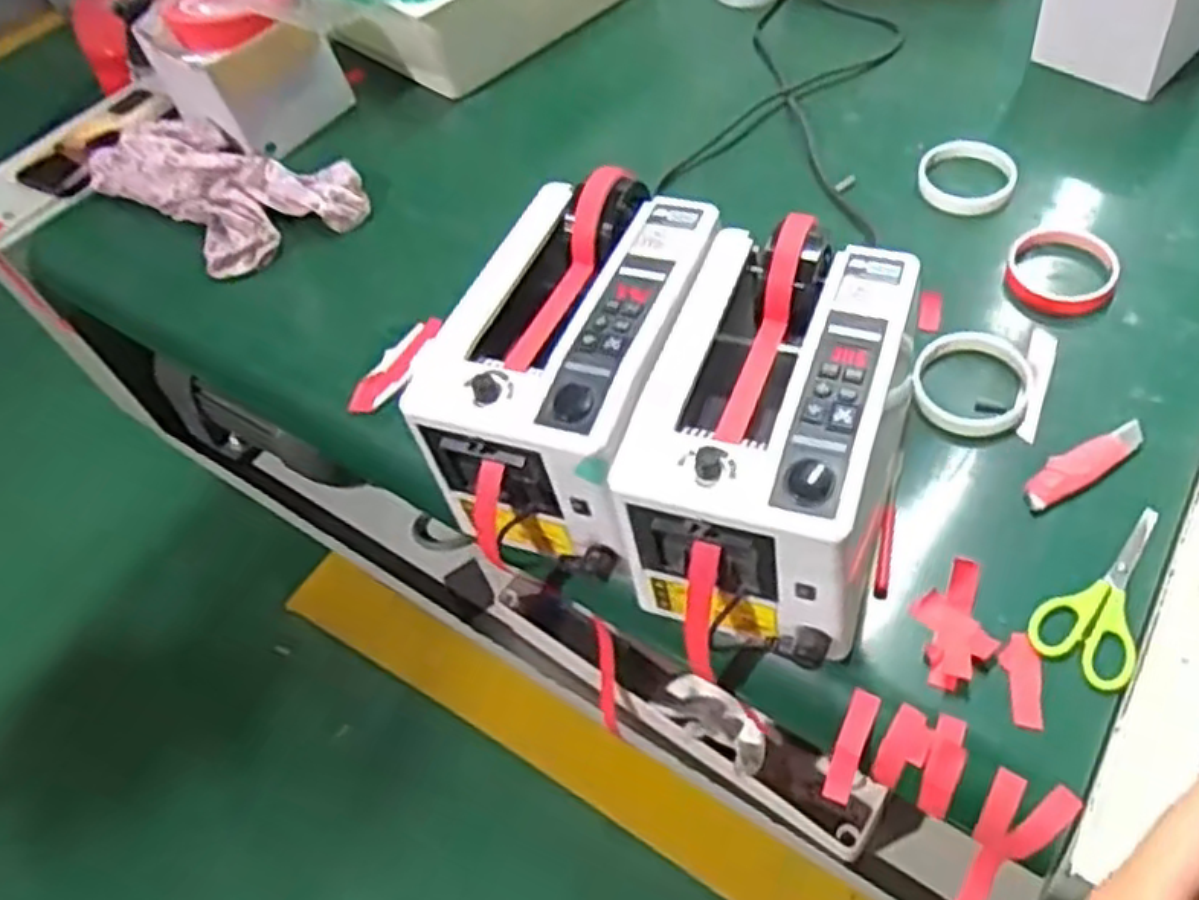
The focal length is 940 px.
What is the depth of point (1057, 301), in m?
0.743
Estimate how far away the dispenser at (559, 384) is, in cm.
63.3
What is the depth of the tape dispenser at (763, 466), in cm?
58.6
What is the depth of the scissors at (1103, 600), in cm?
58.7
